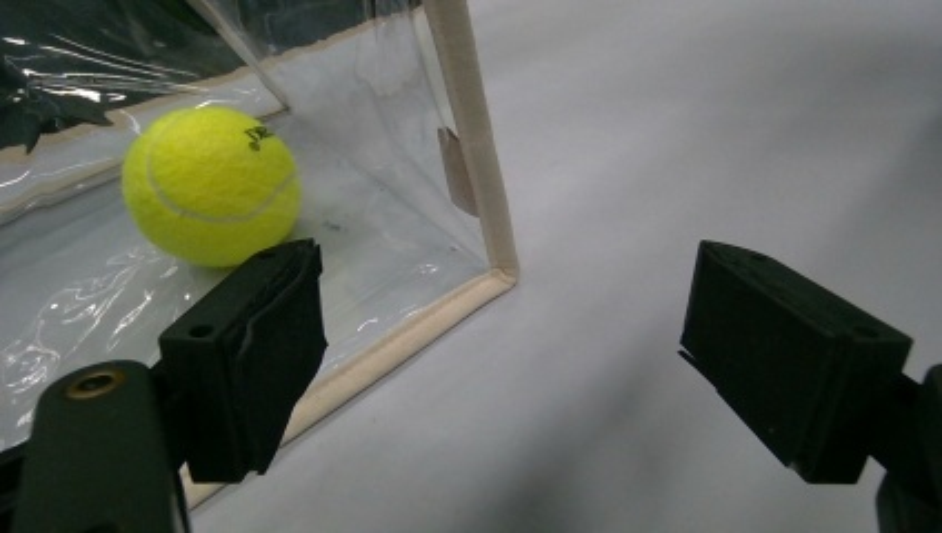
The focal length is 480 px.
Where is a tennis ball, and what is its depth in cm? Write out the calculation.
Position in the image: (209, 185)
Edges: (155, 244), (268, 131)
Apparent size = √((268 - 155)² + (244 - 131)²) = 160 px
Real size ≈ 6.1 cm
Distance = focal length · real size / apparent size = 480 · 6.1 / 160 = 18.3 cm
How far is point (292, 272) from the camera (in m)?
0.090
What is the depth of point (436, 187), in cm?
24.1
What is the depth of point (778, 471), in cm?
12.3
